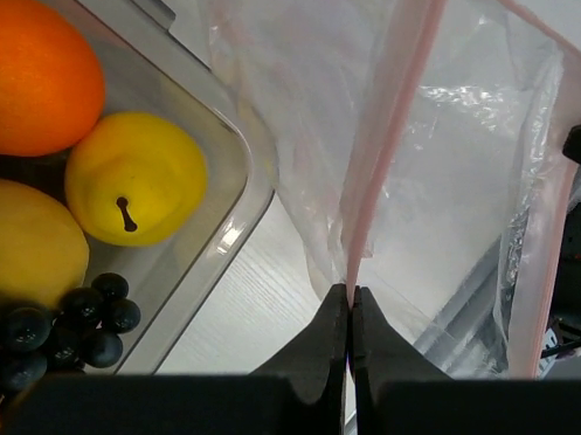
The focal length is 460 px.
(1) Width across the yellow fruit seen at (136, 180), please. Use inches.
Solution: 2.9 in.
(2) distance the bag seen at (312, 45) and the yellow fruit seen at (136, 180)
Use inches.
Solution: 6.8 in.
(3) How far back from the lens is the yellow fruit seen at (136, 180) (inches)?
Solution: 8.6 in.
